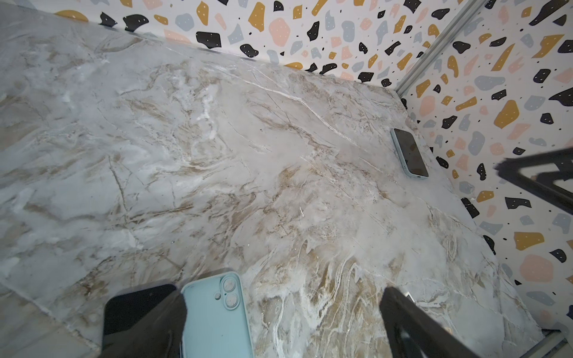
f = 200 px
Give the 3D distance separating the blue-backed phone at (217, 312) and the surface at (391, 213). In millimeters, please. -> 380 mm
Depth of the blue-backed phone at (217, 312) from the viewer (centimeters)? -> 25.3 cm
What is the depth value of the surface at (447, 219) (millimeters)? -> 488 mm
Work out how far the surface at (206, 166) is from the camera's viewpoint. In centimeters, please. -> 34.0 cm
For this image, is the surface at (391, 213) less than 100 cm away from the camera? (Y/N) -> Y
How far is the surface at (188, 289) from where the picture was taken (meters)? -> 0.254 m
